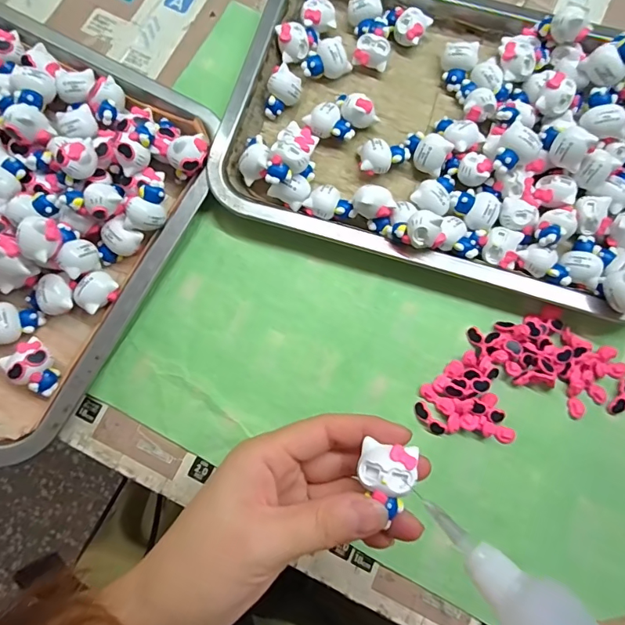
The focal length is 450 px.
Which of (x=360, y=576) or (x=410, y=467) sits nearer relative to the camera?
(x=410, y=467)

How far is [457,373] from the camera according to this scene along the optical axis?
0.941ft

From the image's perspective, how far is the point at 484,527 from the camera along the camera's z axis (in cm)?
27.2

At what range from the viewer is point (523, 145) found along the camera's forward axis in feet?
0.92

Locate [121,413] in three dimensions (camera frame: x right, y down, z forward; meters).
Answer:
(-0.120, 0.064, 0.293)

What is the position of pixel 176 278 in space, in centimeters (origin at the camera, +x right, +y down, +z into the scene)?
(-9.2, -2.3, 30.8)

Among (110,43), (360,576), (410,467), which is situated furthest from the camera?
(110,43)

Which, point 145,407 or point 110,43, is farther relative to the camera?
point 110,43

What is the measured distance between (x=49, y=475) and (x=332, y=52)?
3.448 ft

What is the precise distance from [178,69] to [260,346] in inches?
8.75

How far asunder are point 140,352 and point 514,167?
27.4cm

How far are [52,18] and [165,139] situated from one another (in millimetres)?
160

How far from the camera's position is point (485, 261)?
29.2 cm

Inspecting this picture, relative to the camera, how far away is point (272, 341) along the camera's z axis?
0.982 feet

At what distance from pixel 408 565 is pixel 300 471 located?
0.11 meters

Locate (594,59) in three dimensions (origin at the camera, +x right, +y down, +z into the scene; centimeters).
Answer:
(18.3, -16.4, 28.1)

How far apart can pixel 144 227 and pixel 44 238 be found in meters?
0.06

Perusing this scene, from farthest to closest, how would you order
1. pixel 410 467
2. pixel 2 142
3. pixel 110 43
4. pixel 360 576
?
1. pixel 110 43
2. pixel 2 142
3. pixel 360 576
4. pixel 410 467

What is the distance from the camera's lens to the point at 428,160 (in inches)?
11.73

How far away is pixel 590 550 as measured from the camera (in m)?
0.27

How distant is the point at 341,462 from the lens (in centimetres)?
21.7

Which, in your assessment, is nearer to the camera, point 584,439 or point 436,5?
point 584,439

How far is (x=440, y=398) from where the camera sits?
0.934ft
